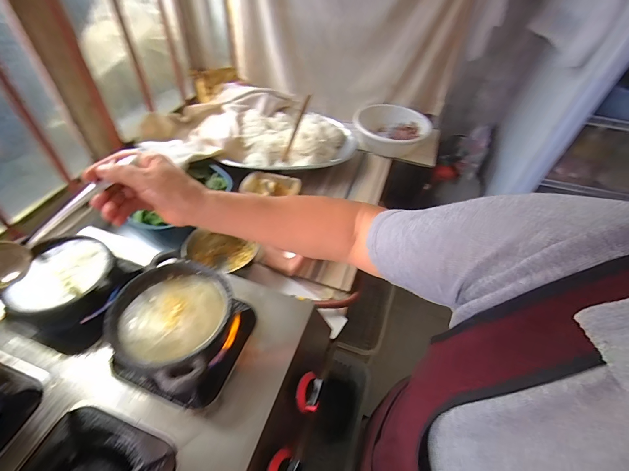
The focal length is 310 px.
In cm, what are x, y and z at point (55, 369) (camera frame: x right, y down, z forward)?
(-38.9, 20.1, 46.5)

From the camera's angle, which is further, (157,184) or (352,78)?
(352,78)

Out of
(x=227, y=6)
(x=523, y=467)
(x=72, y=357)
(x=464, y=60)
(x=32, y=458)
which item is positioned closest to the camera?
(x=523, y=467)

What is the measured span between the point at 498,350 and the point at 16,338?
0.660m

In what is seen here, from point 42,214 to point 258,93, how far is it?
0.664 m

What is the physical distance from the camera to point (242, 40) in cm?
116.0

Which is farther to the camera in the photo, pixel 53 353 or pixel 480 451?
pixel 53 353

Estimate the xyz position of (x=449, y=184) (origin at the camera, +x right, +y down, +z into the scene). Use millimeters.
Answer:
(576, -218, 1330)

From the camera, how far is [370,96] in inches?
48.04

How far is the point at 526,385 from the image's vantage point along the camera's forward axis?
0.636ft

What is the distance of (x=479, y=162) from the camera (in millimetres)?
1293

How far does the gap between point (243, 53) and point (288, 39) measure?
0.669 feet

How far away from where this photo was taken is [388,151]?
1033mm

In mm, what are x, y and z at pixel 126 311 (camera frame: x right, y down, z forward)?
(-277, 111, 456)

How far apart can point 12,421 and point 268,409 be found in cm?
34.7

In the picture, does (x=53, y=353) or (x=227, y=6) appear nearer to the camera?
(x=53, y=353)

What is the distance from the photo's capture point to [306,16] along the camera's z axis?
1.042m

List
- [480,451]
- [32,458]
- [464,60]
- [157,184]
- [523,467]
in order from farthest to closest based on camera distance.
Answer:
1. [464,60]
2. [32,458]
3. [157,184]
4. [480,451]
5. [523,467]

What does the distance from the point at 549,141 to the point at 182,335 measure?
132.9 centimetres

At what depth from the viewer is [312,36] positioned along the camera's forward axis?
1.059 meters

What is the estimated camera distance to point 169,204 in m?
0.354

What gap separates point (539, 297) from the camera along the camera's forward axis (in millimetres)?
196

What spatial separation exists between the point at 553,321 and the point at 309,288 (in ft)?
1.807
